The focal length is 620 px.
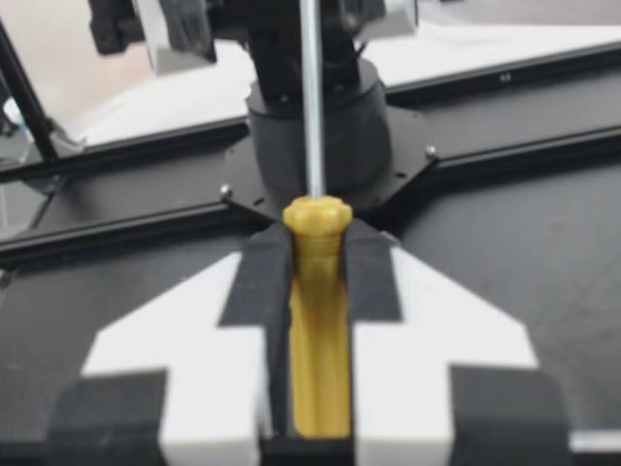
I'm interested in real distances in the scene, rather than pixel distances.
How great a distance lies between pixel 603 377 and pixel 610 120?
13.12 inches

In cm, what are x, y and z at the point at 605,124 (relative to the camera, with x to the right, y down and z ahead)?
(28.1, -11.1, 58.2)

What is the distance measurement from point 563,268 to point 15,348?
432 mm

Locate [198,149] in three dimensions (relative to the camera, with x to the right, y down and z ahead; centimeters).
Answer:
(-12.7, -10.9, 72.2)

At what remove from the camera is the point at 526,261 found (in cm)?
47.0

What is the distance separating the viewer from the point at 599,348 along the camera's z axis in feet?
1.29

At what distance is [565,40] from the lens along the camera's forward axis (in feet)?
2.59

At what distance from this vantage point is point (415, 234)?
52.0 centimetres

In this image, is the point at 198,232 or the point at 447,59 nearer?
the point at 198,232

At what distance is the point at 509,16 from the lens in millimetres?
852

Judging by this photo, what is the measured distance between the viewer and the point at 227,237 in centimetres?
56.7

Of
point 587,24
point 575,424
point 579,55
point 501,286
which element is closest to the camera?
point 575,424

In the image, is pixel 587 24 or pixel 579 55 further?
pixel 587 24

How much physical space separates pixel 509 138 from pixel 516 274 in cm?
20.8

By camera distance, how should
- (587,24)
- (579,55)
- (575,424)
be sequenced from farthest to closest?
(587,24) → (579,55) → (575,424)

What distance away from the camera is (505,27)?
0.86 metres

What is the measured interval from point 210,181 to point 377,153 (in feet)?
0.63

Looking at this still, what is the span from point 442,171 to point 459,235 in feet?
0.29

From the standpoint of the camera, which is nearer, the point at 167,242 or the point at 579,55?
the point at 167,242

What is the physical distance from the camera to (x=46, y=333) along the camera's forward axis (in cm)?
50.4

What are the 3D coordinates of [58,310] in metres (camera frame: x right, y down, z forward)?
(-0.212, 0.058, 0.527)

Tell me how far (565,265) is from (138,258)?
14.30 inches

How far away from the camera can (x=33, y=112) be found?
0.69m
